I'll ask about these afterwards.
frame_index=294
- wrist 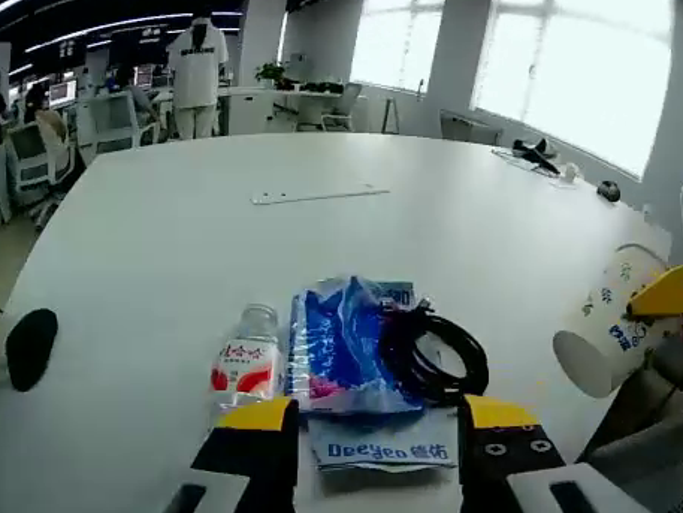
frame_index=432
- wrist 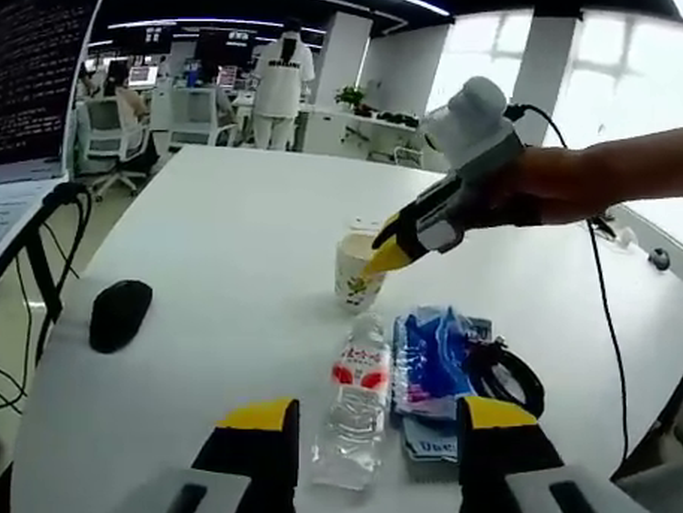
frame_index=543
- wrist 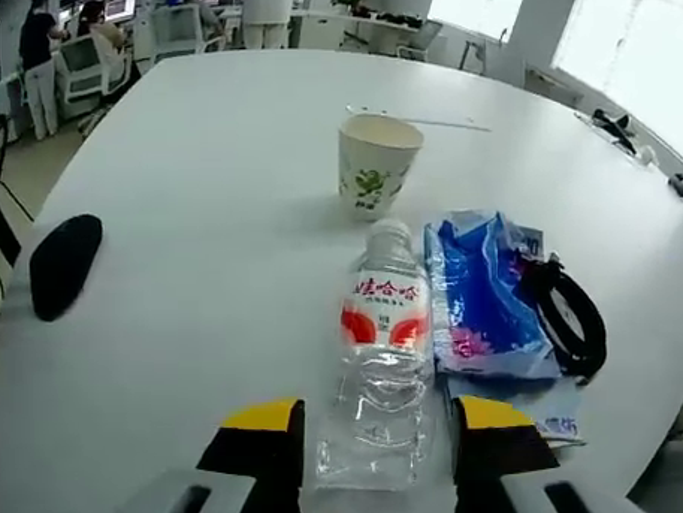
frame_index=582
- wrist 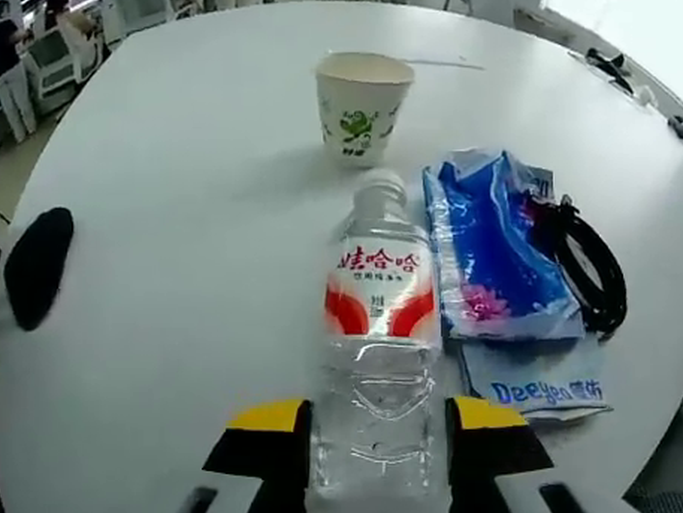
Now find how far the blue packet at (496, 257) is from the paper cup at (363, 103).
133 mm
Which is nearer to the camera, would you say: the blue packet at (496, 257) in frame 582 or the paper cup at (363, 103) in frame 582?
The blue packet
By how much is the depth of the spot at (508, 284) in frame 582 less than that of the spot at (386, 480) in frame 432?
46 mm
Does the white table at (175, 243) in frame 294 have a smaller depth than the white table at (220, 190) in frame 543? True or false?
False
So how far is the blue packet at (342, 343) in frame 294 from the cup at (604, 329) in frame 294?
194 mm
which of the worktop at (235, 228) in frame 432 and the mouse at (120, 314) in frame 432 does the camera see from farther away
The worktop
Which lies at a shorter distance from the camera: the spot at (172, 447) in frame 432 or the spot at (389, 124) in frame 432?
The spot at (172, 447) in frame 432
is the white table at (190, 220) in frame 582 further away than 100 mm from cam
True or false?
True
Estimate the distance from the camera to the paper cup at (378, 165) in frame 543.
241 mm
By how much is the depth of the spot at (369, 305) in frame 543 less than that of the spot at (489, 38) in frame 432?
2947 mm
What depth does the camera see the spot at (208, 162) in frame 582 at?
247 mm
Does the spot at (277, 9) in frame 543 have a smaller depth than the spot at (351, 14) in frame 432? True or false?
True
